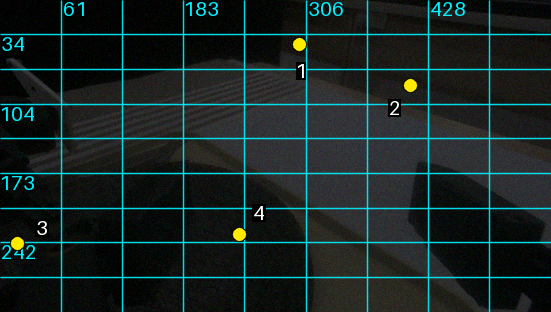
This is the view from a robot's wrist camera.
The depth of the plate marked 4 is 23 cm.
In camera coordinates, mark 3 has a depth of 20 cm.
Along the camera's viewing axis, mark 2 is 145 cm out.
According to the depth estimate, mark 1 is 174 cm from the camera.
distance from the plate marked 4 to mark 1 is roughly 169 cm
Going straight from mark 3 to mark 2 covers 158 cm.
